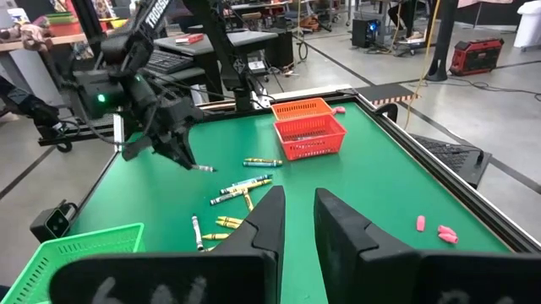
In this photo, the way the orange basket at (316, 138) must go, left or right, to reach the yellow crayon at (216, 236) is left.
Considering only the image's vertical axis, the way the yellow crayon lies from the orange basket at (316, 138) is down.
